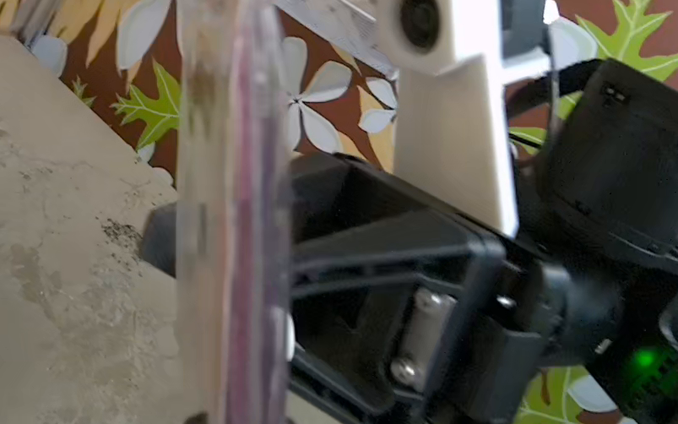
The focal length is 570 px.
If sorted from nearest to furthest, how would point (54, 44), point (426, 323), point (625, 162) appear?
point (426, 323) → point (625, 162) → point (54, 44)

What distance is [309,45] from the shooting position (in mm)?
705

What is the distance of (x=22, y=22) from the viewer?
747 millimetres

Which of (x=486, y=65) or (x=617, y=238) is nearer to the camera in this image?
(x=486, y=65)

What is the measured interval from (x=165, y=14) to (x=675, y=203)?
677 millimetres

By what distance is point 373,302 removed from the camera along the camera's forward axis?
0.586 feet

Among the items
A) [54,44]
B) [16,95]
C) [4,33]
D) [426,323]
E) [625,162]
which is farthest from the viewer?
[54,44]

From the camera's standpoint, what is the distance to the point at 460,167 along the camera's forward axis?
0.208 m

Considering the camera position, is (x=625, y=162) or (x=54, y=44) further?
(x=54, y=44)

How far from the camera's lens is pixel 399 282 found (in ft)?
0.556

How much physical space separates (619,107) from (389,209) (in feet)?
0.319

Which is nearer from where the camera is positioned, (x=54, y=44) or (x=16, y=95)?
(x=16, y=95)

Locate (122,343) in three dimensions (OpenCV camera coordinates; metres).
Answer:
(-0.178, 0.098, 0.455)

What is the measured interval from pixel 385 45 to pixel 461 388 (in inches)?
4.20

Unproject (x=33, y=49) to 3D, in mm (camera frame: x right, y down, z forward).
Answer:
(-468, -231, 782)

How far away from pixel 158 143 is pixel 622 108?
2.185 feet

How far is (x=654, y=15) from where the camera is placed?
643mm

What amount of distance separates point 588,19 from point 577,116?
475 millimetres

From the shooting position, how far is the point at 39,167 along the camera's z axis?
1.751ft

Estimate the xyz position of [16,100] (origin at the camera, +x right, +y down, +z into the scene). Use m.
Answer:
(-0.371, -0.119, 0.591)

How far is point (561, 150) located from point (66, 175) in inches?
19.22

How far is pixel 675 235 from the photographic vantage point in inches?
8.95

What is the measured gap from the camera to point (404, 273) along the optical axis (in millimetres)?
168
